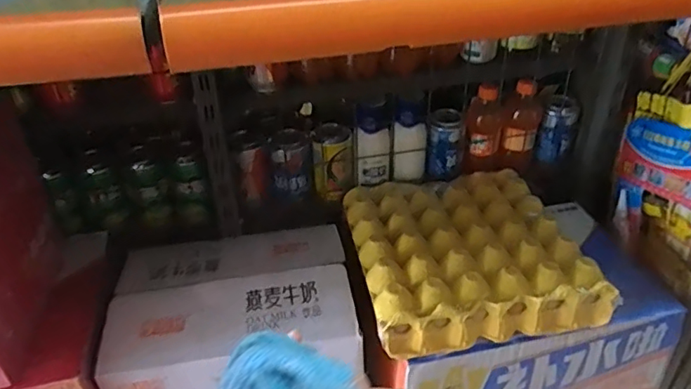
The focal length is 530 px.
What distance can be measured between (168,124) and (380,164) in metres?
0.323

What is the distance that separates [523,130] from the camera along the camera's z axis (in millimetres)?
856

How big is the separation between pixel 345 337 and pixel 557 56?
0.509 meters

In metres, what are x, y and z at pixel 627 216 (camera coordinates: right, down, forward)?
(0.434, 0.034, 0.821)

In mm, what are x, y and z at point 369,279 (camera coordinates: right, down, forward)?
(31, 109, 684)

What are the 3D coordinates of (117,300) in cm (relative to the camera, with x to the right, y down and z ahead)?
(-29.8, 13.9, 69.6)

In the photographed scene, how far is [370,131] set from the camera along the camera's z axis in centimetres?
79.9

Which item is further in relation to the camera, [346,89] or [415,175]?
[415,175]

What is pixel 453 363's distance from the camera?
668 millimetres

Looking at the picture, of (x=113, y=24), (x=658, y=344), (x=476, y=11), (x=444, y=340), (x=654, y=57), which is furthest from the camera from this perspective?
(x=654, y=57)

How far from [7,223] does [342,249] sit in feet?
1.338

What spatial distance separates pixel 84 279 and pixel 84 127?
0.215m

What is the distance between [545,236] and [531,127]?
21.2 cm

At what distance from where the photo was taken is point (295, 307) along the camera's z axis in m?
0.666

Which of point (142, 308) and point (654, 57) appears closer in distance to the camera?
point (142, 308)

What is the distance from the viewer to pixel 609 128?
2.774ft

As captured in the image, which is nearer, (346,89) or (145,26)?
(145,26)

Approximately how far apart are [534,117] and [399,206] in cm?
26.8

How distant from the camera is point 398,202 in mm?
806

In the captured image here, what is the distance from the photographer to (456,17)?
389 millimetres

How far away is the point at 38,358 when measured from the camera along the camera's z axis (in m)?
0.603

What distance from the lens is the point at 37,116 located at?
0.735 meters

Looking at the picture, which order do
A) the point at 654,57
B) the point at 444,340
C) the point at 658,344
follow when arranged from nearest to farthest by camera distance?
the point at 444,340 → the point at 658,344 → the point at 654,57
